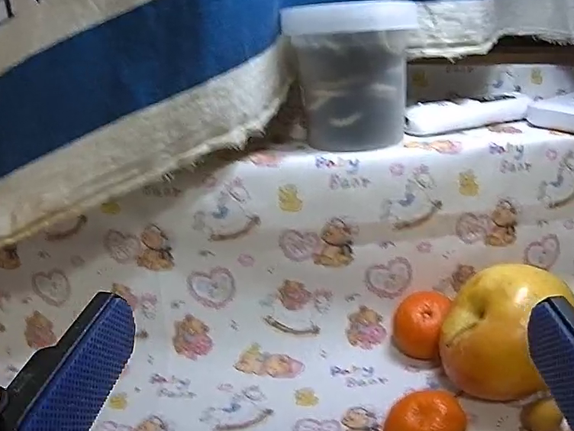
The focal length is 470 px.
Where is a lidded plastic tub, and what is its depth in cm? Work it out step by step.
Pixel: (349, 79)
Opposite edges: (349, 3), (356, 151)
Apparent size = √((356 − 349)² + (151 − 3)²) = 148 px
Physical size ≈ 10.6 cm
Depth = focal length × physical size / apparent size = 470 × 10.6 / 148 = 33.7 cm
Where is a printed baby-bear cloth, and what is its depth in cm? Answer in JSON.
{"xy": [254, 263], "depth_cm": 33.2}
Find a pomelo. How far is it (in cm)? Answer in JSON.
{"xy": [498, 332], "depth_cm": 23.4}
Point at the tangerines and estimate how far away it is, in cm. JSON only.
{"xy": [425, 429], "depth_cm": 20.6}
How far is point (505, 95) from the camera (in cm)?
45.0
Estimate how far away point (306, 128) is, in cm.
39.1
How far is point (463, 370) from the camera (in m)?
0.24
